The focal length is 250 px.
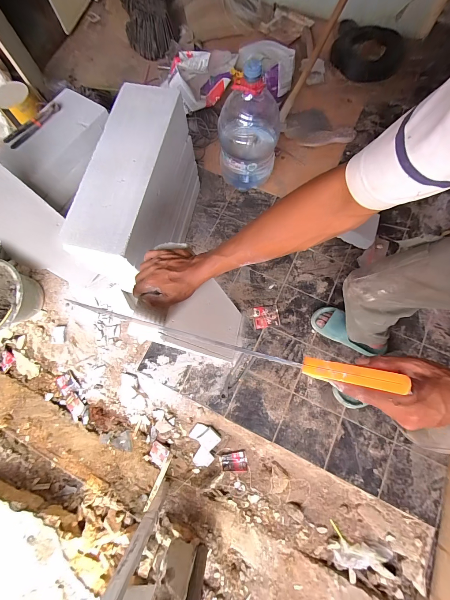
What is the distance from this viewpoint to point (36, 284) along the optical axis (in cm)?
114.8

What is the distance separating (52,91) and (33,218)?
92.7 cm

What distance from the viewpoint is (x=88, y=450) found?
108.1 cm

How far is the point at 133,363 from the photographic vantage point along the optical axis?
1.069m

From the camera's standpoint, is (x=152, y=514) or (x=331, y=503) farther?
(x=331, y=503)

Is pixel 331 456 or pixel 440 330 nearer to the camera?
pixel 331 456

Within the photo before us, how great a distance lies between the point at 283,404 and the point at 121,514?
76.9cm

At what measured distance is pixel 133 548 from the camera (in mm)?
662

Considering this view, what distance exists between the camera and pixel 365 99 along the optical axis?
140.2 cm

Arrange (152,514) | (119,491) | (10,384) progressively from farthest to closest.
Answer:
(10,384) → (119,491) → (152,514)

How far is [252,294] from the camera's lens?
109.7 centimetres

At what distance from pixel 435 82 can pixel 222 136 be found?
1.395m

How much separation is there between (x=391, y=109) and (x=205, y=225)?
1.251 metres

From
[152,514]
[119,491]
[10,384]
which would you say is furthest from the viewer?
[10,384]

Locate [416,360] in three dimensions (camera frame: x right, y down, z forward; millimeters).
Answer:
(219, 69, 290)

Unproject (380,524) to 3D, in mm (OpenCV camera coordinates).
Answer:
(564, 812, 918)

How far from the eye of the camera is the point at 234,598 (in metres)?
0.947

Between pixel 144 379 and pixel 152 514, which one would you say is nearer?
pixel 152 514

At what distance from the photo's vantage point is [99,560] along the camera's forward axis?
91.2 centimetres

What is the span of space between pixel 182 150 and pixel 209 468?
1.266 metres

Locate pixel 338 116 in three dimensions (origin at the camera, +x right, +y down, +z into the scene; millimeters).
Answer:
(624, -1006, 1393)

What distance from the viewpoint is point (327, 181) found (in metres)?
0.309

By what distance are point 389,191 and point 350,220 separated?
6.8 centimetres
